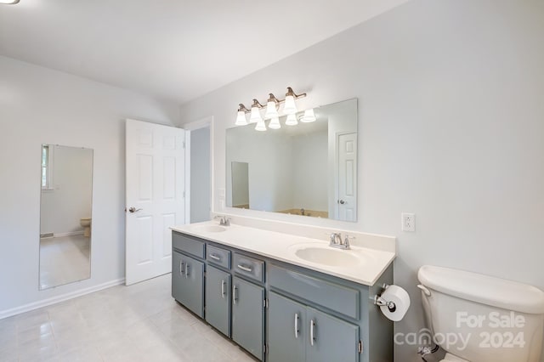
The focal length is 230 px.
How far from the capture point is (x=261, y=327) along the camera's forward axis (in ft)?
5.15

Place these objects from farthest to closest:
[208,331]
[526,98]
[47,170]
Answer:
[47,170] > [208,331] > [526,98]

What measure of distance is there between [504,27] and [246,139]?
199 cm

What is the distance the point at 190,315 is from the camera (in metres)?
2.20

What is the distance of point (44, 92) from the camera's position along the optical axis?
2391 millimetres

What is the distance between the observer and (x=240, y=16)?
161cm

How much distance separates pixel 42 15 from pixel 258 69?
5.35 feet

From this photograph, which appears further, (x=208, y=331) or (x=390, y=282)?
(x=208, y=331)

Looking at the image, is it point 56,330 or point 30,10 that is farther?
point 56,330

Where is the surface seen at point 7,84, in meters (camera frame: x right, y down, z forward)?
(-2.49, -0.91, 2.19)

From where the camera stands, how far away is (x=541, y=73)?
112cm

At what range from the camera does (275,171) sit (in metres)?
2.23

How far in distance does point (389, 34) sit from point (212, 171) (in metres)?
2.21

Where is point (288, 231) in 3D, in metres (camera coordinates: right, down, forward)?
(0.15, 0.45, 2.06)

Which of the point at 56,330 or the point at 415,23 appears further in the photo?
the point at 56,330

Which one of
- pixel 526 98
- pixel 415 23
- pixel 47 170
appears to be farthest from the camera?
pixel 47 170

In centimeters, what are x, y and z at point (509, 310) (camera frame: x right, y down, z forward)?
(106, 58, 104)

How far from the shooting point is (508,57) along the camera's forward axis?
46.8 inches

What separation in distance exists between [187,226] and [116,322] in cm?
101

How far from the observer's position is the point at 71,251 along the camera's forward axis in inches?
102

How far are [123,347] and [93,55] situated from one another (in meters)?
2.50

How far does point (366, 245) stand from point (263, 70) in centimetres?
185

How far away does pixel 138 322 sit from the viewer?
2094 mm
